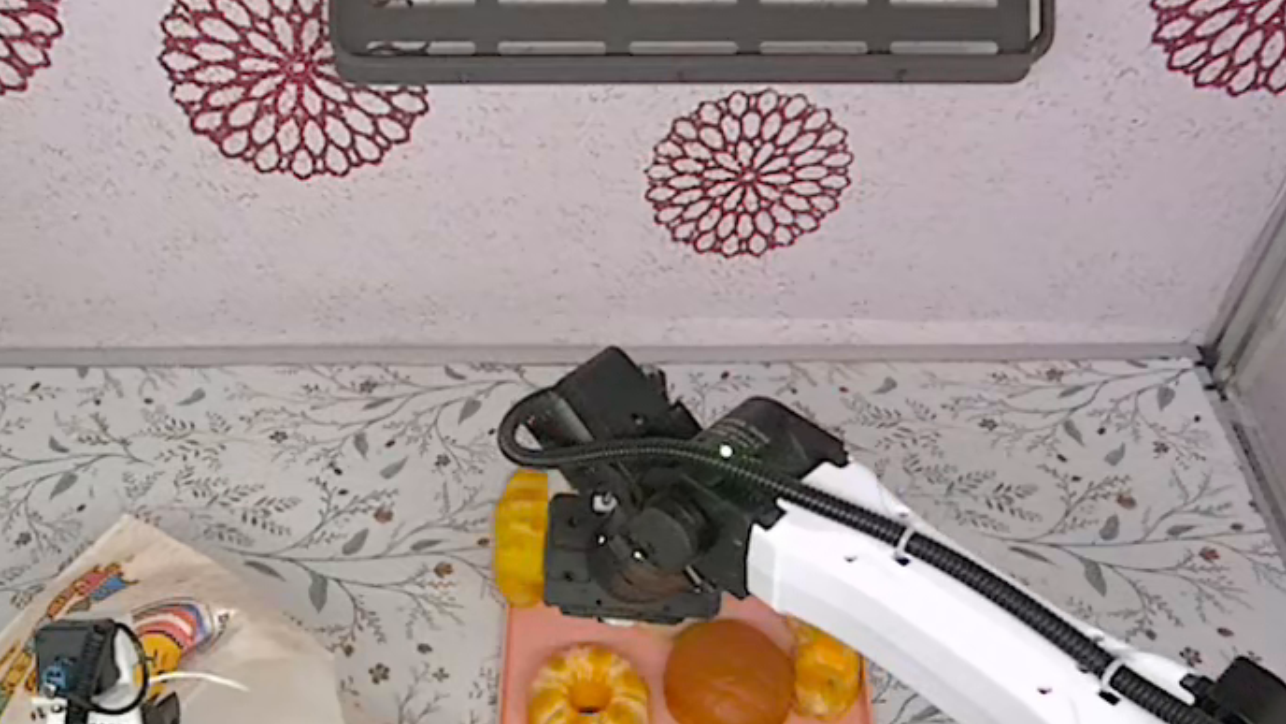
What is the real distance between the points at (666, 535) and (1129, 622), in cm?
60.0
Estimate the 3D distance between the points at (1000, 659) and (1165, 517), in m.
0.682
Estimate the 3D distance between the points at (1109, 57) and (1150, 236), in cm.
19.5
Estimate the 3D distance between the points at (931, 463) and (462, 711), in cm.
45.6
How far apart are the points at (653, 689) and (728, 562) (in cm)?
40.3
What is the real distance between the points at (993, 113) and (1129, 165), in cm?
13.3
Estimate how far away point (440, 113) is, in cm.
110.0
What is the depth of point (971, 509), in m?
1.139
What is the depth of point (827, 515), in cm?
59.4
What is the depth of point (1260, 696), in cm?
51.5
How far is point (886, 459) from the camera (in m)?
1.177
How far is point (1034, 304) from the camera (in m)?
1.255
